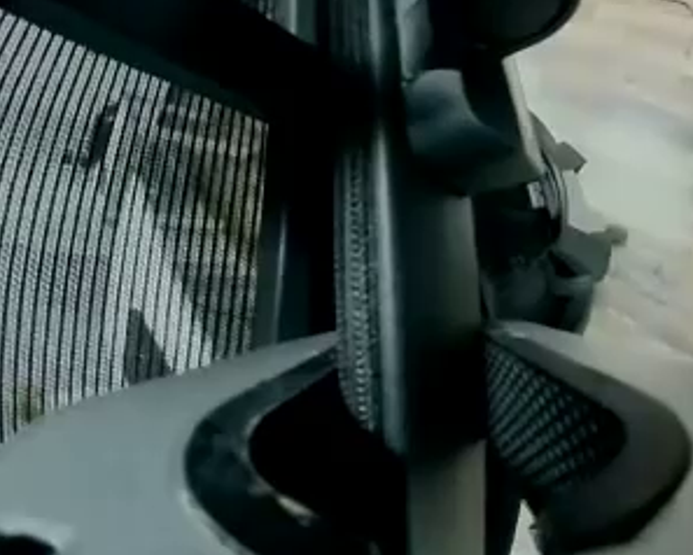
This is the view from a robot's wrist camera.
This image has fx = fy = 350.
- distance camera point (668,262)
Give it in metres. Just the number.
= 0.694
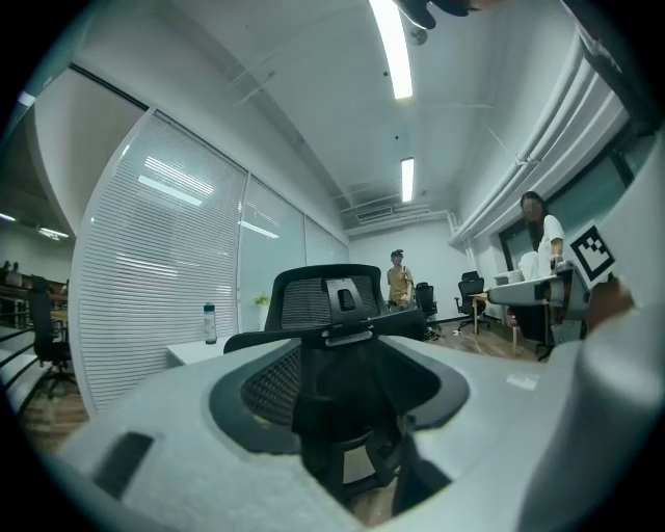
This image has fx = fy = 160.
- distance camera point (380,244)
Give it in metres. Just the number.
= 3.980
